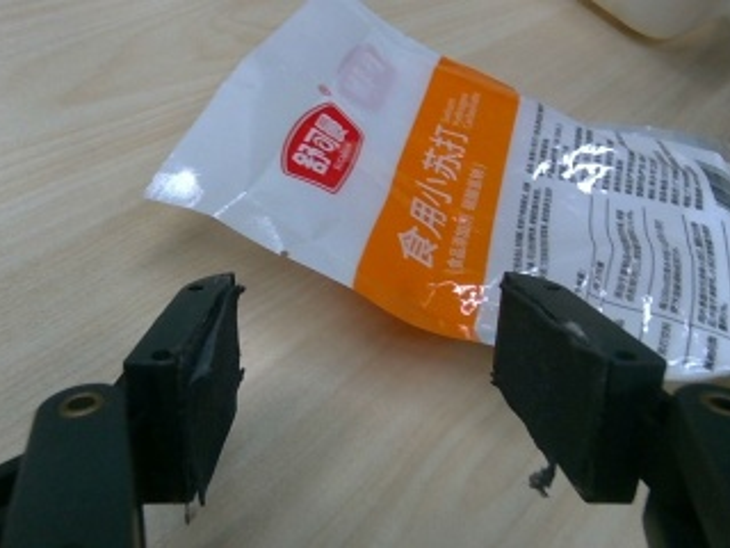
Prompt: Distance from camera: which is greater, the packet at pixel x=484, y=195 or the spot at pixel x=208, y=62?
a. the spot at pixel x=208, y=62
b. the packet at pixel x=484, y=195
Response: a

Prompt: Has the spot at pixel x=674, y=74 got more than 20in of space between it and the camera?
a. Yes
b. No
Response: b

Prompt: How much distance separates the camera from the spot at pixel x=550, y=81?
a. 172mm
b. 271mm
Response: b

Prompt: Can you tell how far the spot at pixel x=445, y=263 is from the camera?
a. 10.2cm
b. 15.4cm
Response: b

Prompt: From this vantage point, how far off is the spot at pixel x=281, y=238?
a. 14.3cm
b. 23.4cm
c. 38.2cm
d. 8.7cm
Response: a

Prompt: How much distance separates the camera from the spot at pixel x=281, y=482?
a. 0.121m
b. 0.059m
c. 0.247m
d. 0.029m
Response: a

